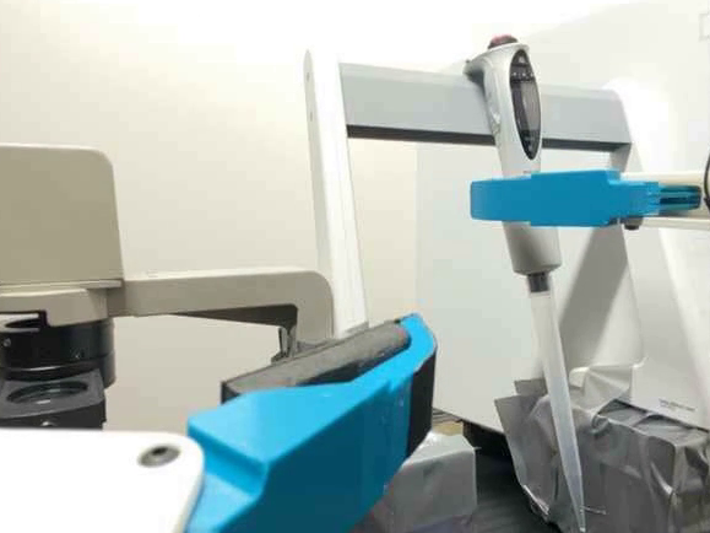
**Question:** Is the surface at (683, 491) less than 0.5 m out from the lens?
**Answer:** Yes.

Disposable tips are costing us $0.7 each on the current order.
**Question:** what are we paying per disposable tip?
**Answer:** You're paying $0.7 per tip.

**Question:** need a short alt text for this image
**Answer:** A blue clamp holds an electronic pipette upright on a lab bench, with a blue and black gripper jaw in the foreground.

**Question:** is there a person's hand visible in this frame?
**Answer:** No, there's no hand in view.

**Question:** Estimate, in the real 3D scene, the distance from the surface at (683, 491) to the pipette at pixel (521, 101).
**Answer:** ~0.302 m.

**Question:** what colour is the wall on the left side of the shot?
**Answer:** It's a cream or off-white colour.

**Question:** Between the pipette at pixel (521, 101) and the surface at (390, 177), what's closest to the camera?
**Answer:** The pipette at pixel (521, 101).

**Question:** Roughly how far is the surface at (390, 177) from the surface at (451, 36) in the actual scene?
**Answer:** ~0.287 m.

